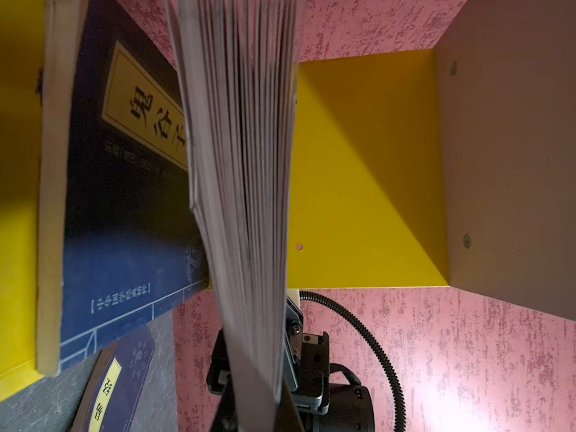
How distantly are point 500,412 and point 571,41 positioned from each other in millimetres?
802

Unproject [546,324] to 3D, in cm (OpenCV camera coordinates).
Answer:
(55.0, 22.1, 70.0)

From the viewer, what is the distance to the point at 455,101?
0.840 ft

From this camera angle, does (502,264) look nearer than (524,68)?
No

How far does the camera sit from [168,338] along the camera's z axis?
591mm

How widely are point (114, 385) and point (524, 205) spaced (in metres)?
0.479

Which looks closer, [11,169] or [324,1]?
[11,169]

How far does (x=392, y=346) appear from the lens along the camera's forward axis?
699 mm

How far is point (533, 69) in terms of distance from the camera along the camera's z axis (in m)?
0.179

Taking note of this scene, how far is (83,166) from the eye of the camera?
0.332 ft

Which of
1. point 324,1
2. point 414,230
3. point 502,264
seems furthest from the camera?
point 324,1

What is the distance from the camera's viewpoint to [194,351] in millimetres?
696

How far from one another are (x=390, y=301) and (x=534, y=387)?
348 mm

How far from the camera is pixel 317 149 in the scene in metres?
0.288

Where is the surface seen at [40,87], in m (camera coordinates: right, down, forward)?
(-0.085, -0.041, 0.093)

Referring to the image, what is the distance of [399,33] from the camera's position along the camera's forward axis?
0.404m

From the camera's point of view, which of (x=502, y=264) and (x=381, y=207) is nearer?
(x=502, y=264)

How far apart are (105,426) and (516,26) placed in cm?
54.5

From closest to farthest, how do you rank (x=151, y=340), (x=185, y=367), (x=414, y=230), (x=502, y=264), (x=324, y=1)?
(x=502, y=264) < (x=414, y=230) < (x=324, y=1) < (x=151, y=340) < (x=185, y=367)

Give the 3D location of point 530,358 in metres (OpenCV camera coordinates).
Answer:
(0.520, 0.290, 0.701)

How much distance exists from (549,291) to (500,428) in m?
0.747

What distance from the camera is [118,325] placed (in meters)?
0.123

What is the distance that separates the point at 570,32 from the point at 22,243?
0.244 meters
